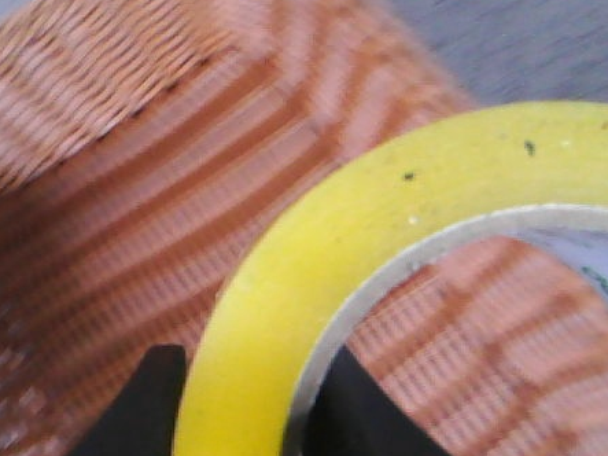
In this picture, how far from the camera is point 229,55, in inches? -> 12.1 inches
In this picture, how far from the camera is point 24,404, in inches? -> 11.5 inches
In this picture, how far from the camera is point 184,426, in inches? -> 3.4 inches
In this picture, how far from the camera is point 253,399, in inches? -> 3.4 inches
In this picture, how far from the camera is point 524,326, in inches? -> 9.4 inches
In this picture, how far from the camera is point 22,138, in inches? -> 11.5 inches
